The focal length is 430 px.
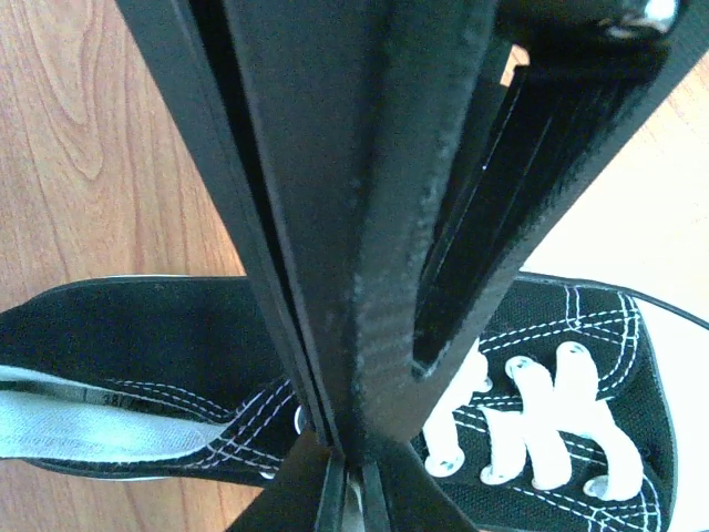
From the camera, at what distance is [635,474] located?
0.113m

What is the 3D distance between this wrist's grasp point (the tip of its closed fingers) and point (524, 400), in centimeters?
5.3

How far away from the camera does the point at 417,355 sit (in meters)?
0.064

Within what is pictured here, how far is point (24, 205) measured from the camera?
17.0 cm

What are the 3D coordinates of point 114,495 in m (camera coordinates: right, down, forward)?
(-0.080, 0.078, 0.146)

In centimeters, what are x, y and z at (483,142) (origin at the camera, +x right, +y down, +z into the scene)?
(2.0, -1.9, 6.5)

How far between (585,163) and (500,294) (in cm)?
2.1

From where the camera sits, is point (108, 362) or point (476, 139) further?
point (108, 362)

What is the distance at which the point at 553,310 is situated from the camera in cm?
14.1

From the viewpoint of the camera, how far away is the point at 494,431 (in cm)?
11.2

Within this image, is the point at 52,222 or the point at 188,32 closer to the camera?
the point at 188,32

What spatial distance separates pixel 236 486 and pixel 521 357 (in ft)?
0.346

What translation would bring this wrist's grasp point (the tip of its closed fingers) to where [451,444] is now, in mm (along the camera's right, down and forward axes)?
(25, 10, 13)

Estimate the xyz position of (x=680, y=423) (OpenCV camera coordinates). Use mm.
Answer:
(94, 44, 122)

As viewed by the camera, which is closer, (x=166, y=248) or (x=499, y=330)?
(x=499, y=330)

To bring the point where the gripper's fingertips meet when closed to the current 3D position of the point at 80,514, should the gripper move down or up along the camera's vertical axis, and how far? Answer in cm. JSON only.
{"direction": "down", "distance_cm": 4.9}

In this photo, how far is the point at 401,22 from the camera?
0.080 ft

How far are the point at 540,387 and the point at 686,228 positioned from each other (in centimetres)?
12.8

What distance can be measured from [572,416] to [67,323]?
0.145 m

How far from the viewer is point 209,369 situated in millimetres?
129

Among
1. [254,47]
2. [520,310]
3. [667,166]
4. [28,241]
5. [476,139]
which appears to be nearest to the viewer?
[254,47]

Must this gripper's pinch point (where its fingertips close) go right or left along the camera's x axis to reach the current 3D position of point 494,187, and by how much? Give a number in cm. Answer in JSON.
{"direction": "right", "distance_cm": 2.0}

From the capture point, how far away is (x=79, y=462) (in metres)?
0.102

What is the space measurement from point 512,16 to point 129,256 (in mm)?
162

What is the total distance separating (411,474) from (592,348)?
0.317 feet

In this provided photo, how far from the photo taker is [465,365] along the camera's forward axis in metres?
0.120

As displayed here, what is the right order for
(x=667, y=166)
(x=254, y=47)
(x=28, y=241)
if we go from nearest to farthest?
(x=254, y=47)
(x=28, y=241)
(x=667, y=166)
